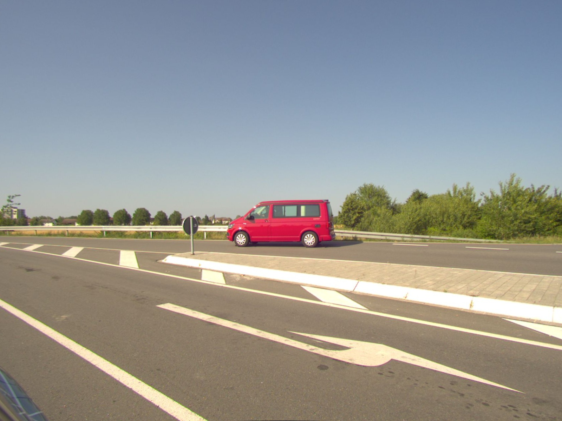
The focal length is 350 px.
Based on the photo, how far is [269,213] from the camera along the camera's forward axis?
598 inches

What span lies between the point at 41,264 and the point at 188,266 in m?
5.06

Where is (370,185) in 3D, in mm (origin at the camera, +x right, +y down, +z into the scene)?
(17817, -4796, 69552)

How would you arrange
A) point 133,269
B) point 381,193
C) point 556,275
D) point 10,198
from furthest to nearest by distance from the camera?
point 381,193 > point 10,198 > point 133,269 > point 556,275

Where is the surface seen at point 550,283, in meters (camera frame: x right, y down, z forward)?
(4.93, 1.30, 6.36)

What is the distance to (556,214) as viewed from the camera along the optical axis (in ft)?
104

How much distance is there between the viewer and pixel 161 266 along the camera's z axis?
33.3 ft

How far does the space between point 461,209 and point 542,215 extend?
662 centimetres

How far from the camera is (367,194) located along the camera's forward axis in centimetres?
6820

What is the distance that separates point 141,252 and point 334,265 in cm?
907

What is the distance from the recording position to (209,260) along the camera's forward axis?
10.3 m

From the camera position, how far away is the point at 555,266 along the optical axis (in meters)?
9.32

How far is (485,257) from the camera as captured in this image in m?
11.2

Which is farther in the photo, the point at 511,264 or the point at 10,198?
the point at 10,198

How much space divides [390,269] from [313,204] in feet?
22.1

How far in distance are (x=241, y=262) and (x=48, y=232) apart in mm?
22793

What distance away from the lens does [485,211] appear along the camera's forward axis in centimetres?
3019

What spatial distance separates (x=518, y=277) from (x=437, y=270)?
1.52 m

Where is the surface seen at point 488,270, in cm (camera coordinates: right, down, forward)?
(523, 148, 879)

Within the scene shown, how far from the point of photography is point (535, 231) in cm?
2989

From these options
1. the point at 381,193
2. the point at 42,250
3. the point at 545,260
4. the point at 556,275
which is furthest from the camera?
the point at 381,193

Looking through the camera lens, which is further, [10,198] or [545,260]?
[10,198]

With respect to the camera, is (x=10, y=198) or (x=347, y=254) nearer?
(x=347, y=254)
